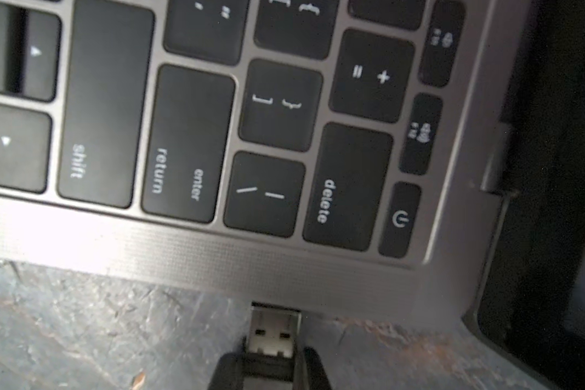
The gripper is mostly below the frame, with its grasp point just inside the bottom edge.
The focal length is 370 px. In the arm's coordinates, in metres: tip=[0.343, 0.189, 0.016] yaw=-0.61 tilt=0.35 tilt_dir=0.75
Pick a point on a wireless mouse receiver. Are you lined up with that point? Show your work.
Wireless mouse receiver: at (273, 336)
Spot straight below the gripper: (269, 382)
Error right in the picture ≈ 0.001 m
Error up in the picture ≈ 0.011 m
Picture right, in the arm's axes = (cos(yaw), sin(yaw)) = (cos(-0.61), sin(-0.61)) = (0.820, -0.573)
Picture up, in the arm's axes = (-sin(yaw), cos(yaw)) = (0.573, 0.820)
Move = error right * picture right + error up * picture up = 0.001 * (0.820, -0.573) + 0.011 * (0.573, 0.820) = (0.007, 0.008) m
New position = tip + move = (0.343, 0.189) + (0.007, 0.008) = (0.350, 0.197) m
Distance to move = sqrt(0.007^2 + 0.008^2) = 0.011 m
Lined up (within 0.02 m)? 0.011 < 0.02, so yes
